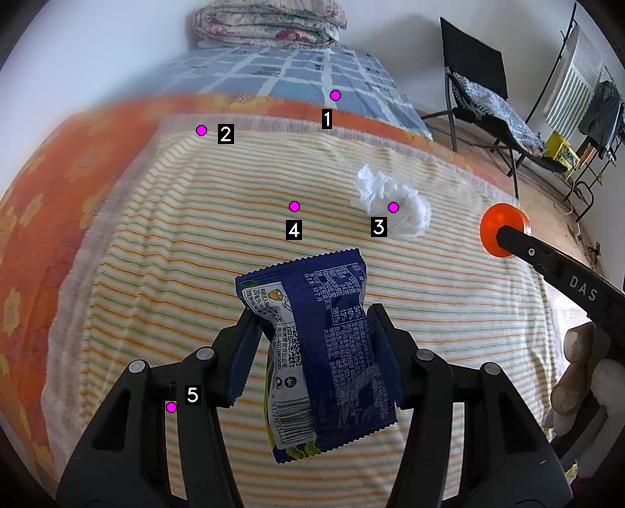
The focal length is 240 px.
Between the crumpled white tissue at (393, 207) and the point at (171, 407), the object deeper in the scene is the crumpled white tissue at (393, 207).
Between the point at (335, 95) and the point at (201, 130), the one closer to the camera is the point at (201, 130).
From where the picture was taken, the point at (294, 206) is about 0.219 m away.
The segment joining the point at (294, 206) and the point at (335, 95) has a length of 0.431 m.
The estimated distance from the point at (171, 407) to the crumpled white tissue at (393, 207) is 0.237 m.
